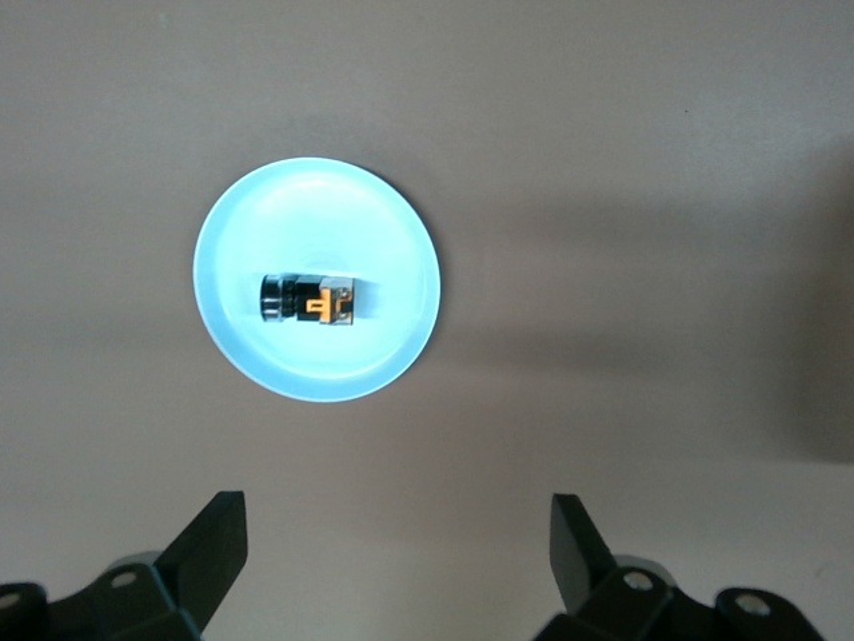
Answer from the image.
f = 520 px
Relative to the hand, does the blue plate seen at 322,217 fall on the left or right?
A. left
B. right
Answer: A.
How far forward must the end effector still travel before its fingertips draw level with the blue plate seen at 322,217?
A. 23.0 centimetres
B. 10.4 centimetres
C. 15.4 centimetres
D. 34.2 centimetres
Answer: A.
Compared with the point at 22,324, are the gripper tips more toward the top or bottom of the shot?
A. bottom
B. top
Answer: A.
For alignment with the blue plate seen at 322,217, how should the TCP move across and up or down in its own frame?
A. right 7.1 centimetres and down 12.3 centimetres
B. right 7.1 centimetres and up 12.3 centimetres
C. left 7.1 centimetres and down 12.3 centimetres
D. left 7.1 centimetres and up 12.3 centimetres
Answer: D.
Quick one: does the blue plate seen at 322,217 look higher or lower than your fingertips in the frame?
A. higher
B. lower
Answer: A.
